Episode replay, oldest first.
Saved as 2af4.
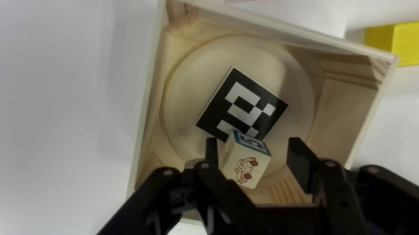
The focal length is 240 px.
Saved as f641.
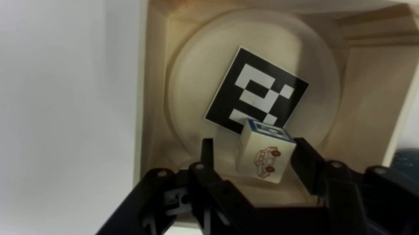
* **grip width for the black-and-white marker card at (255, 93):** 2.1 inches
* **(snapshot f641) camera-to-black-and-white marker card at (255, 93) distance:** 6.3 inches
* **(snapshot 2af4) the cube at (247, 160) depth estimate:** 6.5 inches
